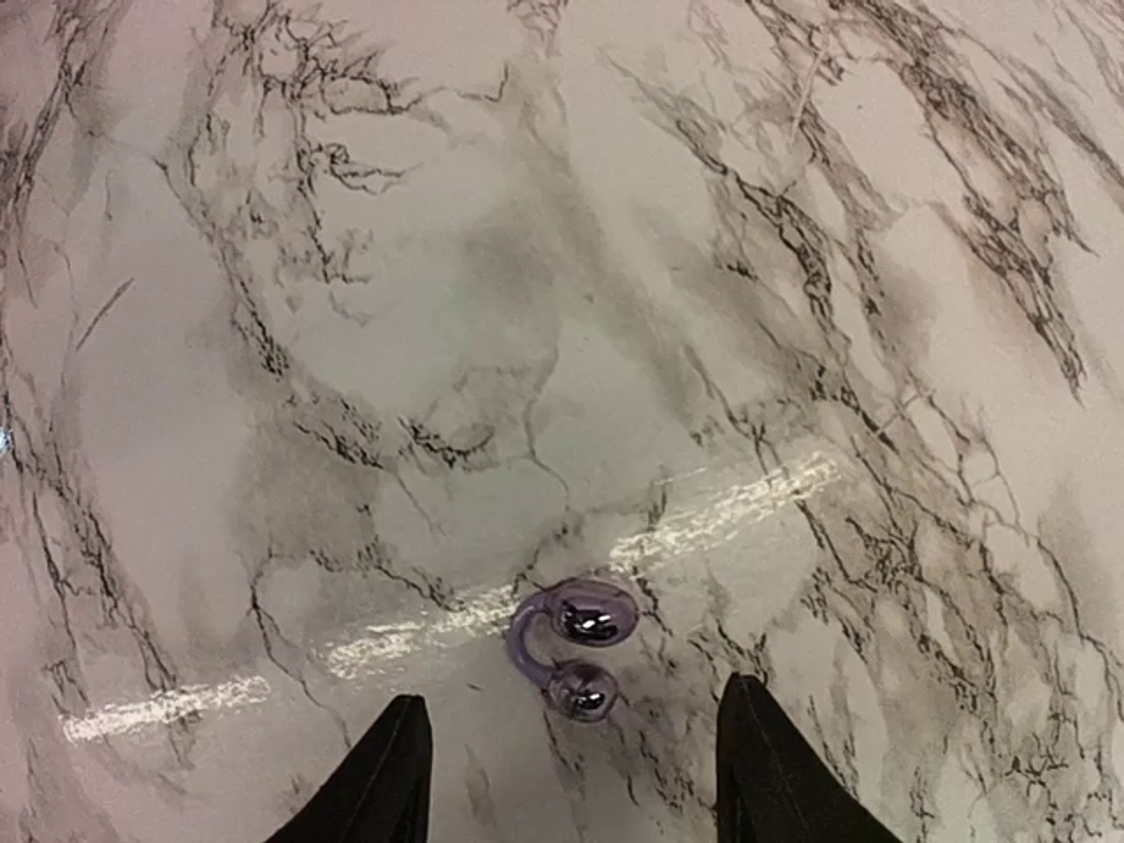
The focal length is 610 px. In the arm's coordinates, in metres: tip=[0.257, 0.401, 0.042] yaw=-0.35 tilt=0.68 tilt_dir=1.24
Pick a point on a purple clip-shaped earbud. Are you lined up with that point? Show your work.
Purple clip-shaped earbud: at (583, 692)
Spot straight below the gripper: (556, 687)
Offset right in the picture ≈ 0.006 m
Offset up in the picture ≈ -0.002 m
Picture right, in the arm's axes = (cos(yaw), sin(yaw)) = (cos(-0.35), sin(-0.35)) = (0.939, -0.343)
Picture up, in the arm's axes = (-sin(yaw), cos(yaw)) = (0.343, 0.939)
Move = offset right × picture right + offset up × picture up = 0.006 × (0.939, -0.343) + (-0.002) × (0.343, 0.939) = (0.005, -0.004) m
New position = tip + move = (0.257, 0.401) + (0.005, -0.004) = (0.262, 0.397) m
Distance to move = √(0.005² + (-0.004)²) = 0.006 m
Lined up (within 0.02 m)? 0.006 < 0.02, so yes
